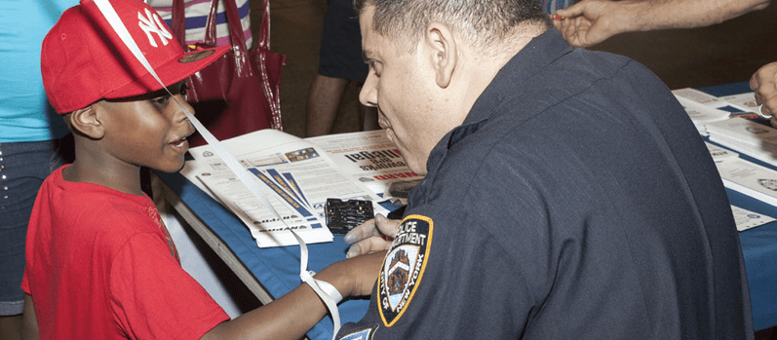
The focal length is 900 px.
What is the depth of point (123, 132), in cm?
128.5
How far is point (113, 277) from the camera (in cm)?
116.4
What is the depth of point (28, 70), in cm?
142.3
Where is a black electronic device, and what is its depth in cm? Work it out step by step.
Position in the image: (347, 214)
Endpoints: (327, 218), (371, 208)
Span in pixels = √((371 - 327)² + (218 - 208)²) = 45 px
Actual span ≈ 7.3 cm
Depth = focal length × actual span / span in pixels = 900 × 7.3 / 45 = 146.0 cm
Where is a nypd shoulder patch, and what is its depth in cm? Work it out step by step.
Position in the image: (404, 267)
Endpoints: (385, 325), (420, 215)
Span in pixels = √((420 - 385)² + (325 - 215)²) = 115 px
Actual span ≈ 12.2 cm
Depth = focal length × actual span / span in pixels = 900 × 12.2 / 115 = 95.5 cm
